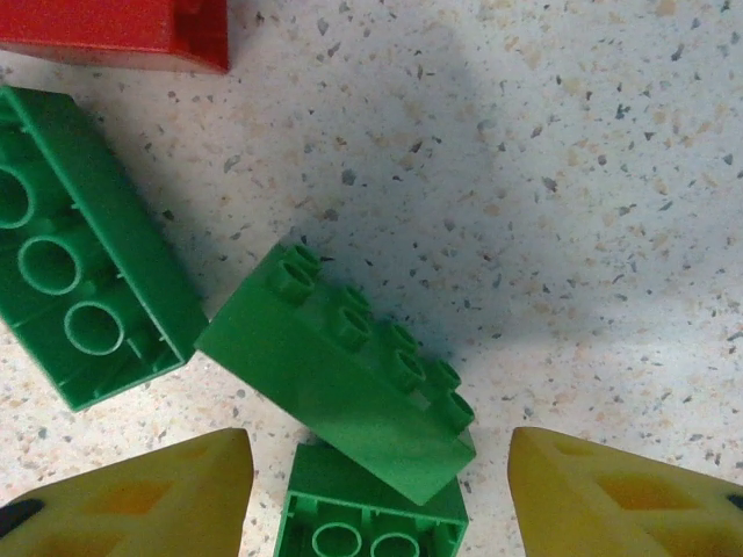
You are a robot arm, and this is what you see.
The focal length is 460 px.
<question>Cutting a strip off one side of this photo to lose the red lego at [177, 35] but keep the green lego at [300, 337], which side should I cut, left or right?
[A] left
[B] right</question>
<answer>A</answer>
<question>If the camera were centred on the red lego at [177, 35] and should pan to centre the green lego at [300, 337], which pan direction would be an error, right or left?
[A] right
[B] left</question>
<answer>B</answer>
